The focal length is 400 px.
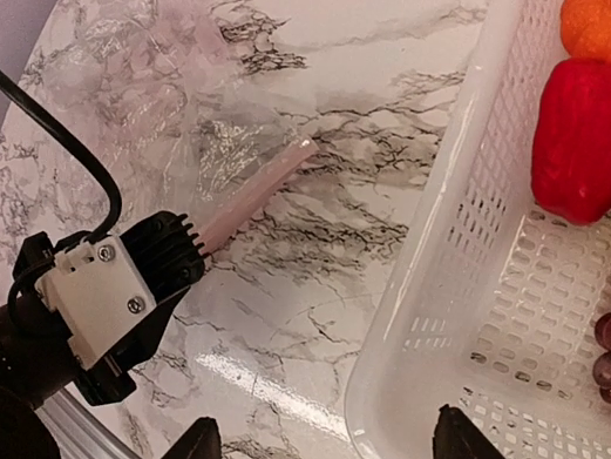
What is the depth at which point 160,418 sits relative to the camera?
32.0 cm

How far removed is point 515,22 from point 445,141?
70 mm

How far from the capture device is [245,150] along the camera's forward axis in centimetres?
31.9

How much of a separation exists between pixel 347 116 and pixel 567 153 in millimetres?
159

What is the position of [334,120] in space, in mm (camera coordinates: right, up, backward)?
(21, 81, -292)

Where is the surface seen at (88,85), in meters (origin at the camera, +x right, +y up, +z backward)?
(-0.270, 0.178, -0.433)

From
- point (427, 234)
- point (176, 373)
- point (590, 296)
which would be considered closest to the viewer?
point (427, 234)

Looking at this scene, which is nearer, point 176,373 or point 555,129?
point 555,129

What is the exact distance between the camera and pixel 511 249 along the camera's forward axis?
229 millimetres

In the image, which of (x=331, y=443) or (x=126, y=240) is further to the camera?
(x=331, y=443)

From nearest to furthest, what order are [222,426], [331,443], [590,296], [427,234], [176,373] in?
1. [427,234]
2. [590,296]
3. [331,443]
4. [222,426]
5. [176,373]

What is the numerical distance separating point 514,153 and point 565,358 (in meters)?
0.132

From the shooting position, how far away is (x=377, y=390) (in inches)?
6.02

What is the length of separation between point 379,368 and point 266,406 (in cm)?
16.1

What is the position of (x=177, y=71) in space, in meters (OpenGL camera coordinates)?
(-0.127, 0.156, -0.368)

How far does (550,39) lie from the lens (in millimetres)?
196

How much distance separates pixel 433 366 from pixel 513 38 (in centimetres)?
16.6

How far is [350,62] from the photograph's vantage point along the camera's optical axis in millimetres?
294

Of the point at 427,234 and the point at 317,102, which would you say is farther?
the point at 317,102

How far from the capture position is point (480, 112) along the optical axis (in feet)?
0.498

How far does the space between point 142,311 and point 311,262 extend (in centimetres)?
14.6

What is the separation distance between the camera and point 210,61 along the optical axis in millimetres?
352

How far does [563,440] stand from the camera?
184 mm
